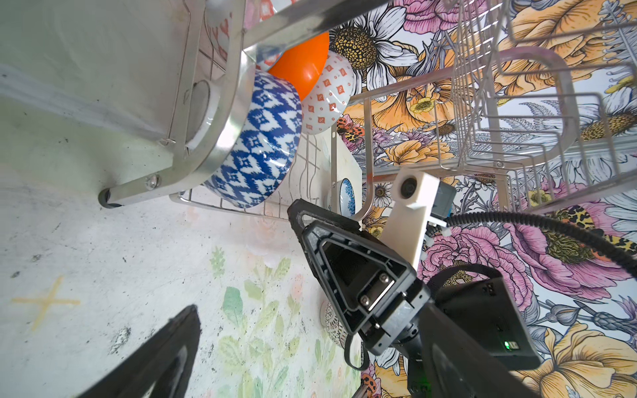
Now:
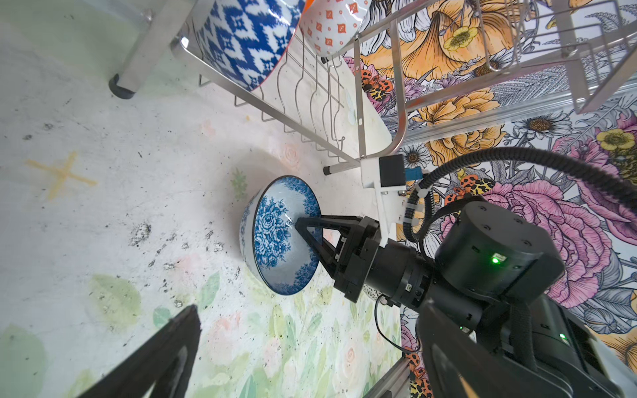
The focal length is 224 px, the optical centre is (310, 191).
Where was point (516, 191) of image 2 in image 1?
[464, 234]
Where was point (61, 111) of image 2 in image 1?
[50, 238]
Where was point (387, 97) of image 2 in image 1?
[359, 140]
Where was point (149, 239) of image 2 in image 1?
[128, 342]
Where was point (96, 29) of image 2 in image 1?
[88, 146]
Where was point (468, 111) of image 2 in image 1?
[428, 158]
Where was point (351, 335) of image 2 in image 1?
[315, 378]
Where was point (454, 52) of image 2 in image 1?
[418, 114]
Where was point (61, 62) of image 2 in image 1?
[52, 189]
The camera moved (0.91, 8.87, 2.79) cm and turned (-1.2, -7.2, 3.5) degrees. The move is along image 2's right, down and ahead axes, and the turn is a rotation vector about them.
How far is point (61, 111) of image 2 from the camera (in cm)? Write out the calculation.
Same point in image 1: (50, 238)
Lens distortion: small
With the camera's turn undone = (50, 238) rotated by (1.2, 7.2, -3.5) degrees = (111, 241)
Shift in y = 241 − 111 = 130 px
Pixels from centre = 241 − 191 = 50 px
Depth = (focal length × move down − pixels from centre × move ahead) ÷ shift = (224 × 8.87 − 50 × 2.79) ÷ 130 = (1986.88 − 139.5) ÷ 130 = 1847.38 ÷ 130 = 14.2 cm
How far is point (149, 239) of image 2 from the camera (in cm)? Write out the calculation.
Same point in image 1: (128, 342)
Lens distortion: small, but non-square pixels can throw off triangulation
Estimated depth ≈ 18.3 cm
